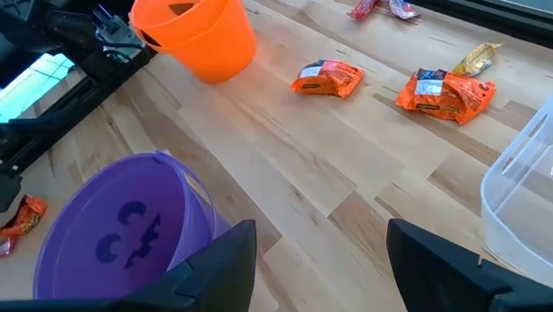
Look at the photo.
<question>To point the jaws dead-on at the yellow wrapper, how much should they move horizontally and vertically in the tool frame in cm?</question>
<answer>right: 16.6 centimeters, then up: 5.1 centimeters</answer>
<question>How far forward until the jaws are level with the yellow wrapper in cm?</question>
<answer>24.7 centimeters</answer>
